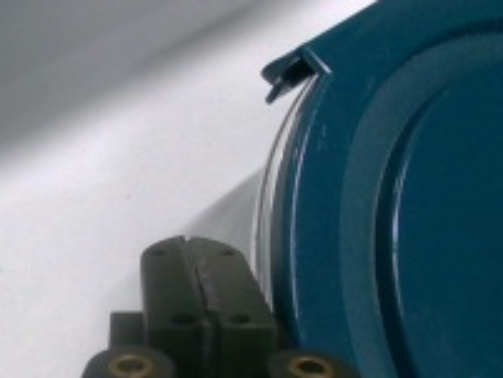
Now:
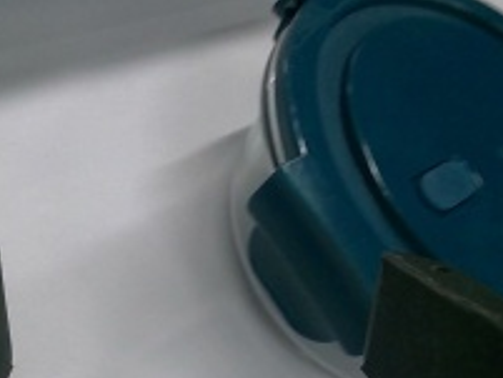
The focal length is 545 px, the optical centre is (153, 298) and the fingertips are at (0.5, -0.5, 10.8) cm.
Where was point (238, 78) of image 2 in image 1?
[231, 108]
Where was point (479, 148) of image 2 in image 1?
out of view
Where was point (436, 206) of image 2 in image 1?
out of view
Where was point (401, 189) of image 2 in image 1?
out of view
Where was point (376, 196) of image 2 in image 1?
out of view
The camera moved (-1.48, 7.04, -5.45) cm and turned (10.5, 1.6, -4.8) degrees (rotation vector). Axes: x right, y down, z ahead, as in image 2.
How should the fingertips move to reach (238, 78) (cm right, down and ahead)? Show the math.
In image 1: (231, 108)
Lens distortion: small
Corrected for the turn = (231, 108) rotated by (-10.5, -1.6, 4.8) degrees = (223, 221)
Parallax in y = 221 - 78 = 143 px
Pixels from centre = 221 - 298 = -77 px
Depth = (focal length * move down - pixels from centre * move ahead) / parallax = (545 * 7.04 - (-77) * (-5.45)) / 143 = (3836.8 - 419.65) / 143 = 3417.15 / 143 = 23.9 cm
Right of the camera = (x - centre x) * depth / focal length = (238 - 153) * 23.9 / 545 = 3.7 cm
Down from the camera = (y - centre y) * depth / focal length = (78 - 298) * 23.9 / 545 = -9.6 cm
Offset = (right, down, depth) - fingertips = (3.7, -9.6, 23.9) - (0.5, -0.5, 10.8) = (3.2, -9.1, 13.1) cm
Between the fingers? no
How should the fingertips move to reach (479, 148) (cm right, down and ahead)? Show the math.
In image 1: out of view, so can't triangulate
Estimated depth ≈ 15.9 cm
Right of the camera = (x - centre x) * depth / focal length = (479 - 153) * 15.9 / 545 = 9.5 cm
Down from the camera = (y - centre y) * depth / focal length = (148 - 298) * 15.9 / 545 = -4.4 cm
Offset = (right, down, depth) - fingertips = (9.5, -4.4, 15.9) - (0.5, -0.5, 10.8) = (9.0, -3.9, 5.1) cm
Between the fingers? no
